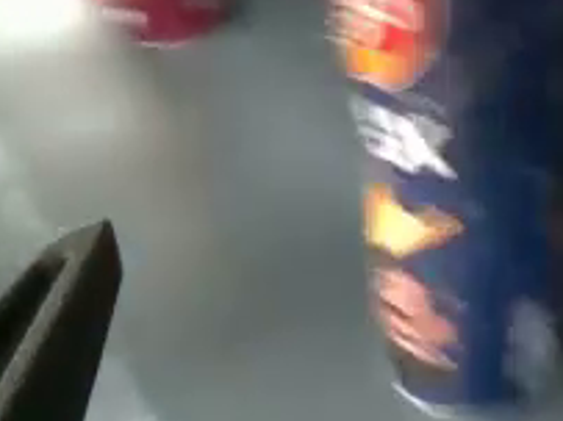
between the point at (226, 142) and the standing can located at (456, 90) which is further from camera
A) the point at (226, 142)
B) the standing can located at (456, 90)
A
whether the point at (328, 198) is farther from the viewer than the point at (9, 358)
A) No
B) Yes
B
How far back from the lens is the point at (245, 300)?
A) 15.2 inches
B) 24.4 inches
A
What's the depth of the point at (531, 256) in this frame?
A) 21.0 inches
B) 10.6 inches
B
